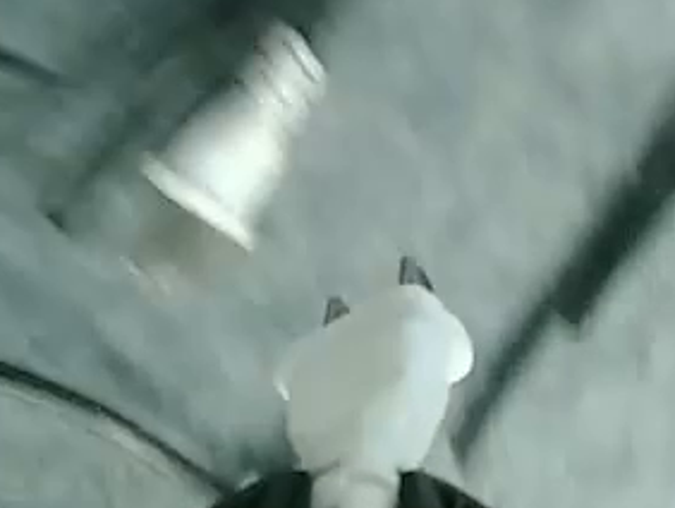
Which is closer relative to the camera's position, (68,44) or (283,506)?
(283,506)

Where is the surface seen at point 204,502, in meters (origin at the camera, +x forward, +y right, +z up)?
(0.222, -0.027, -0.051)

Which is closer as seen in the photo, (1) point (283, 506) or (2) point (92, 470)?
(1) point (283, 506)

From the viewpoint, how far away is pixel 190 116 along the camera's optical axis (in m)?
0.216

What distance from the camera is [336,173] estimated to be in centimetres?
21.6

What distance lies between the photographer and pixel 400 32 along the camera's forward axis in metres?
0.213

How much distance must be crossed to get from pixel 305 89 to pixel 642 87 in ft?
0.220

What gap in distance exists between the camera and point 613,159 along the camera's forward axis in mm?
213

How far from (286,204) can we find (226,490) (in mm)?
60

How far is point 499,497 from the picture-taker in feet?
0.721

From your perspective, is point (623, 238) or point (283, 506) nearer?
point (283, 506)

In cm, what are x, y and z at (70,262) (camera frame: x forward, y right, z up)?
(22.0, -5.2, -0.2)

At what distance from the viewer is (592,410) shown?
21.7 centimetres

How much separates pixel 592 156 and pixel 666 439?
0.060 m

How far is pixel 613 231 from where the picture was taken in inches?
8.43

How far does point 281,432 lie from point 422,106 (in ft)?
0.235

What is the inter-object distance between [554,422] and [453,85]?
2.81 inches

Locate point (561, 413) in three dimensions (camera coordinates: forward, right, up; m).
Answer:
(0.218, 0.046, -0.033)

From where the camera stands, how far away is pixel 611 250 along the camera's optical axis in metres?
0.214

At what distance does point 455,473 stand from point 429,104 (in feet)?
0.247

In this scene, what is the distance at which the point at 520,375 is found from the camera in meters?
0.217
